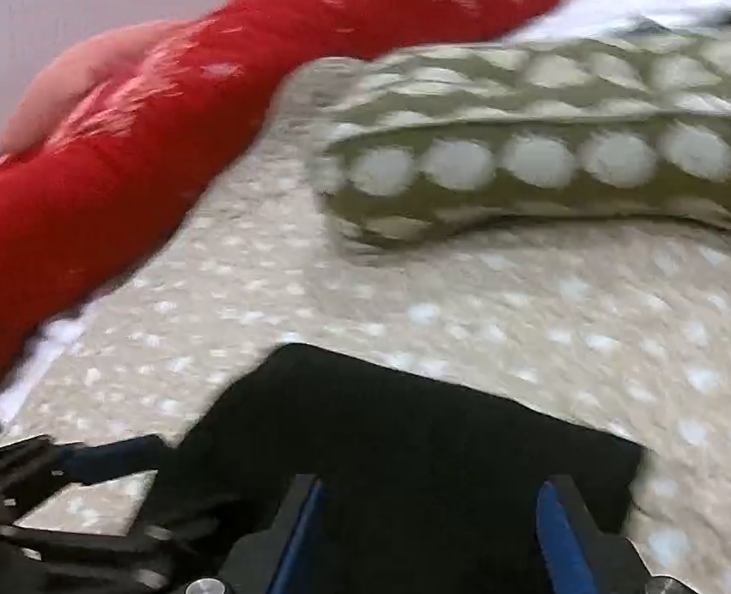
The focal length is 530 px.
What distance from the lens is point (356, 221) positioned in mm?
389

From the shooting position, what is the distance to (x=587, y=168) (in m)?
0.301

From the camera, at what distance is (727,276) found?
0.865 feet

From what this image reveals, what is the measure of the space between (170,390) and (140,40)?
38.73 inches

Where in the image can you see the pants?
(420, 518)

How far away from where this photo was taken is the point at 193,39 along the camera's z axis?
593mm

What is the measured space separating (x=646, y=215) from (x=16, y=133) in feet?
3.804

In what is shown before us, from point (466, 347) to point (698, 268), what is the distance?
15.3 centimetres

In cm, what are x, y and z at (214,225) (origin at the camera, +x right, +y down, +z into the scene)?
(-16.1, -7.8, 54.7)

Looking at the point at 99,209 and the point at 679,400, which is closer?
the point at 679,400

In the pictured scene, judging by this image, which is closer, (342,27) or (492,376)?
(492,376)

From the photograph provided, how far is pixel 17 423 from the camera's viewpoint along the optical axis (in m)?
0.399

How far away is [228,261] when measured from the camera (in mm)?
496

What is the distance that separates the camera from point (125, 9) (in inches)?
54.57

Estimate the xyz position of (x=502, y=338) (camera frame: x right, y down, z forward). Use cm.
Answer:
(7.8, 2.3, 29.3)

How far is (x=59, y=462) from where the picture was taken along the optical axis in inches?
8.45

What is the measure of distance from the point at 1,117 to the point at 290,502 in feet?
5.057

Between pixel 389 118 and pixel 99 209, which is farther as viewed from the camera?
pixel 99 209
